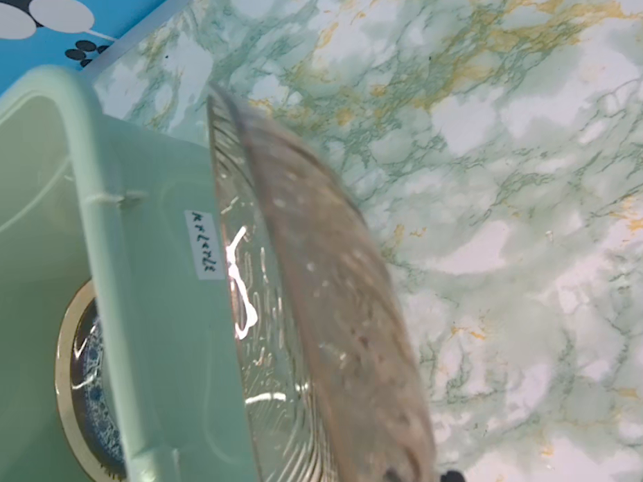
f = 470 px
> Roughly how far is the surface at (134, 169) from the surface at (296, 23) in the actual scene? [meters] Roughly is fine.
0.23
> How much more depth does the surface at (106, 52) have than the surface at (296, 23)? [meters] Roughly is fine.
0.20
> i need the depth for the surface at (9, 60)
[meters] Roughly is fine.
0.61
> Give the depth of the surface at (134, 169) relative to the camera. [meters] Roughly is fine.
0.24
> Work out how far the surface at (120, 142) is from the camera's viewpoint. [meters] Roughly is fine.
0.24
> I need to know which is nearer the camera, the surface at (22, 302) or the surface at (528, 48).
surface at (528, 48)
